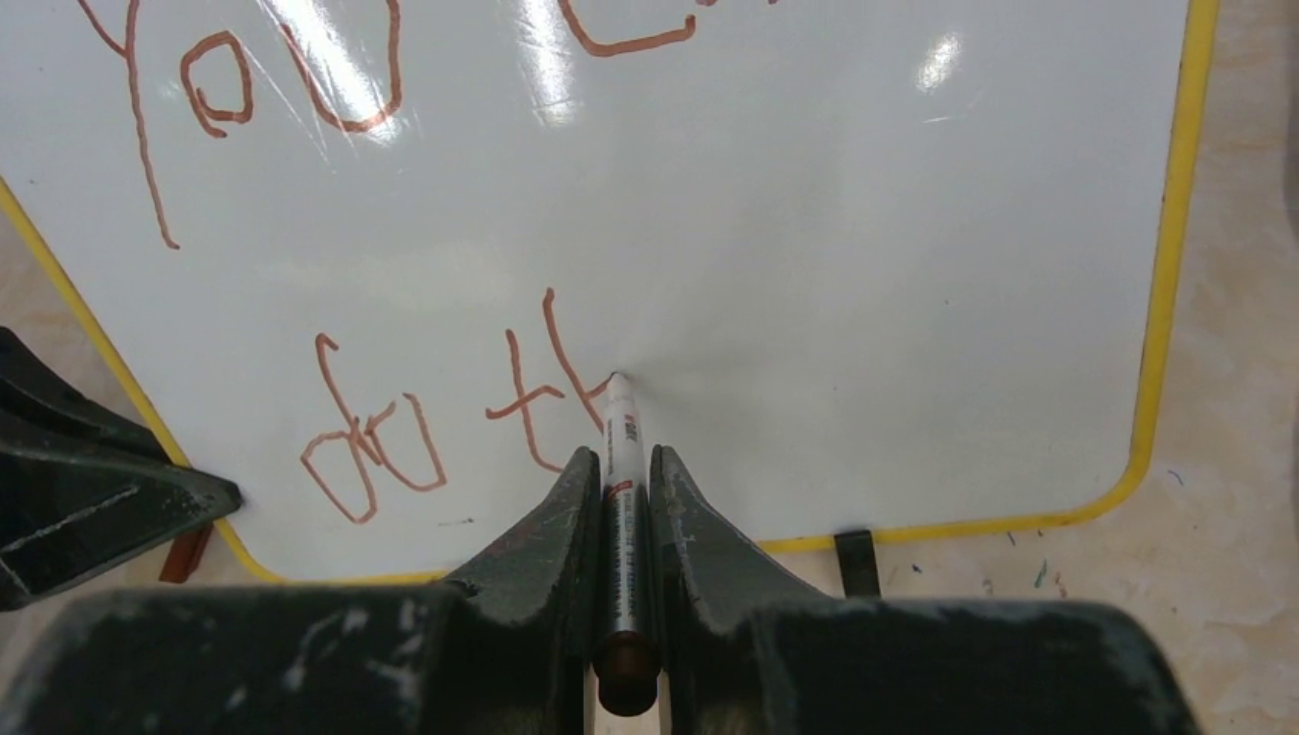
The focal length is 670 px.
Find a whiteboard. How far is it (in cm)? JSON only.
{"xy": [399, 210], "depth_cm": 20.1}
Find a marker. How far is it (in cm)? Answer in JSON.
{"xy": [628, 659], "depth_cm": 8.7}
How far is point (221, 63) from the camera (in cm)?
18.6
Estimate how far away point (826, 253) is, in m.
0.192
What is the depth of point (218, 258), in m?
0.216
